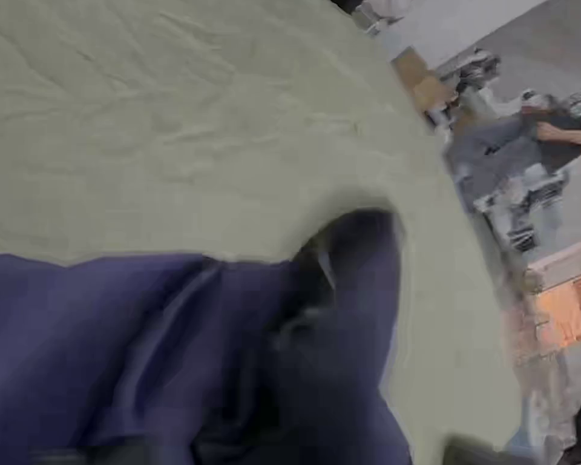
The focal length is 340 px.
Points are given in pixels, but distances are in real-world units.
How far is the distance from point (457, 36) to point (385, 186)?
2798 millimetres

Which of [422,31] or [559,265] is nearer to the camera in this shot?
[422,31]

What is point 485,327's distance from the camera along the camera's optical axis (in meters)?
0.52

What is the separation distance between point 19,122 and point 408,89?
265.8cm

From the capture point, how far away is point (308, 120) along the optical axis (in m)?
0.36

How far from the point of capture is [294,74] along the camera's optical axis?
39.6 centimetres

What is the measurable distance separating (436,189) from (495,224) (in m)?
3.52

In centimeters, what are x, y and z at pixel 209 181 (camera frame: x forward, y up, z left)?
(22.4, 3.4, 5.3)

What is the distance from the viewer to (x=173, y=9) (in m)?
0.29

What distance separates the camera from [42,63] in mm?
170

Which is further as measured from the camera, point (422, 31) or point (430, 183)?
point (422, 31)

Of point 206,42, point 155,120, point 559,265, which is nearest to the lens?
point 155,120

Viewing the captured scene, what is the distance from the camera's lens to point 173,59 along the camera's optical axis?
0.26m

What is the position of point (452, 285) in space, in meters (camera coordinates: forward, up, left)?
(0.471, -0.073, -0.242)

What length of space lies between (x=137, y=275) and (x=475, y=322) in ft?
1.67

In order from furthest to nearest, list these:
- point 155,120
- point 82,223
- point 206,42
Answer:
point 206,42 → point 155,120 → point 82,223

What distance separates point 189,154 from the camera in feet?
0.73

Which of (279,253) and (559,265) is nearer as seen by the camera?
(279,253)

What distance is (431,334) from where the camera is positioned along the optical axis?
0.36m

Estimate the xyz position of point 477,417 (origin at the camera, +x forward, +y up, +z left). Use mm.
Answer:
(370, -240, -255)

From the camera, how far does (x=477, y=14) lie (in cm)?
216.6

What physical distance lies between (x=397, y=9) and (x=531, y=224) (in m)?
3.98

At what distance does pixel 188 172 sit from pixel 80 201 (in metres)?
0.07
